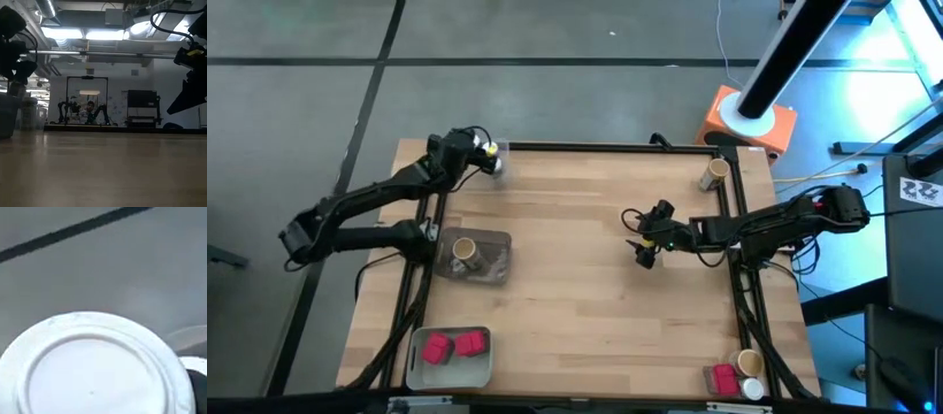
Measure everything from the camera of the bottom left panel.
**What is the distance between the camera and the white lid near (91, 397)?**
9.1 cm

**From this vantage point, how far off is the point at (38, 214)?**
192.6 cm

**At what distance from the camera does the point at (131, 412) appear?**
9.1 cm

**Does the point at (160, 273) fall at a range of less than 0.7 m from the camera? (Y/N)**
N

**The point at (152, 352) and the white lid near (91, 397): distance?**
1.8 cm

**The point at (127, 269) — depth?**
161.9 cm

